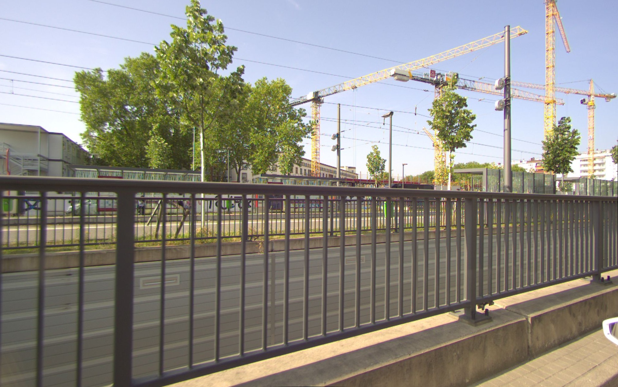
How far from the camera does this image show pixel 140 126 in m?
43.6

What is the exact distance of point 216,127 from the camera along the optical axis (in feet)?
130

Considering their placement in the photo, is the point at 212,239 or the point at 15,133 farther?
the point at 15,133

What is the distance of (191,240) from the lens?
7165 millimetres

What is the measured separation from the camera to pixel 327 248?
28.3ft

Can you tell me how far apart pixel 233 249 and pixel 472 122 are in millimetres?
11199

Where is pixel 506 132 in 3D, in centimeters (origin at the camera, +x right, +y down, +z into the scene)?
(985, -310, 1601)

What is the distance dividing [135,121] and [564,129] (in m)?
50.9

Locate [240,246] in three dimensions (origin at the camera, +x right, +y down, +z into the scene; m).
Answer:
(-1.66, 1.12, 7.39)

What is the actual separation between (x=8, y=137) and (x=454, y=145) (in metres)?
42.4

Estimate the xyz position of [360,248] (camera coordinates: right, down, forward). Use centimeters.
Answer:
(141, 146, 914)

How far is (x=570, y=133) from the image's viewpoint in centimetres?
1789

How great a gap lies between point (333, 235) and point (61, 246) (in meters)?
6.32

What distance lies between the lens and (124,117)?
44.1 m

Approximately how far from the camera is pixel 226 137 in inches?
1550

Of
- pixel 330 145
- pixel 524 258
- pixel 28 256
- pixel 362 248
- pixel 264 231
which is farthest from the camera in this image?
pixel 330 145

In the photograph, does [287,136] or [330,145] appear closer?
[330,145]

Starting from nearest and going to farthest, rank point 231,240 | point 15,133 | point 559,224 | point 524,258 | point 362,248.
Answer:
point 524,258
point 559,224
point 231,240
point 362,248
point 15,133

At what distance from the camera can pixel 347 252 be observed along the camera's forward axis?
8.87 m

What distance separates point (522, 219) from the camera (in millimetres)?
3044

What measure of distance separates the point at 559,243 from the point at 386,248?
20.8ft

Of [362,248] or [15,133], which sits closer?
[362,248]

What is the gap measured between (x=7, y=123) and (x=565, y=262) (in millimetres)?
43620
